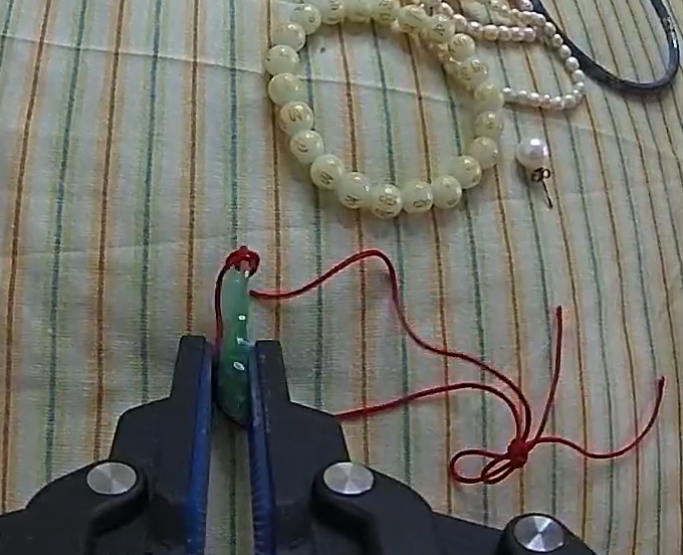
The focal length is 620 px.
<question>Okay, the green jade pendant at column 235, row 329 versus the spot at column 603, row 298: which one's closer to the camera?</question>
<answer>The green jade pendant at column 235, row 329.</answer>
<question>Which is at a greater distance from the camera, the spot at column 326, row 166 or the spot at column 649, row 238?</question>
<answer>The spot at column 649, row 238.</answer>
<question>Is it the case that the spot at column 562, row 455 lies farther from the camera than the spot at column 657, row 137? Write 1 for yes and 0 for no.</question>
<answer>0</answer>
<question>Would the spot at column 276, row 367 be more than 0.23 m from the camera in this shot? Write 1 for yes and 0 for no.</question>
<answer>0</answer>
